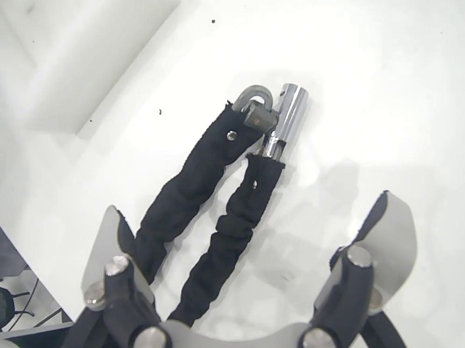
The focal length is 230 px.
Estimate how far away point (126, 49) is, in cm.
17.2
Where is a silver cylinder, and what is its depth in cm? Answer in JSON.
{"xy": [289, 108], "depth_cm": 14.4}
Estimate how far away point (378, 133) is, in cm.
14.5
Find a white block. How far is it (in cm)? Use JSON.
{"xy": [57, 29], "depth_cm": 18.8}
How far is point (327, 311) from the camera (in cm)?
6.5
